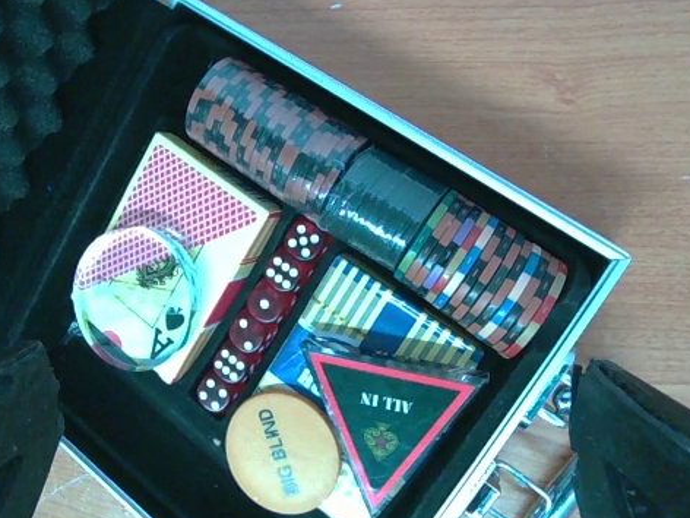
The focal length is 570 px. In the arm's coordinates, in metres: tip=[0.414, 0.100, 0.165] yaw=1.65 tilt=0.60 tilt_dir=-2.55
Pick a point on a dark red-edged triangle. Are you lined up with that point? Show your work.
Dark red-edged triangle: pixel (391, 408)
Spot straight below the gripper: (421, 281)
Offset right in the picture: about -0.012 m
Offset up in the picture: about -0.047 m
Picture right, in the arm's axes = (cos(yaw), sin(yaw)) = (cos(1.65), sin(1.65)) = (-0.079, 0.997)
Picture up, in the arm's axes = (-sin(yaw), cos(yaw)) = (-0.997, -0.079)
Move = offset right * picture right + offset up * picture up = -0.012 * (-0.079, 0.997) + (-0.047) * (-0.997, -0.079) = (0.048, -0.008) m
New position = tip + move = (0.414, 0.100) + (0.048, -0.008) = (0.462, 0.092) m
Distance to move = sqrt(0.048^2 + (-0.008)^2) = 0.049 m
Lined up (within 0.02 m)? 0.049 >= 0.02, so no
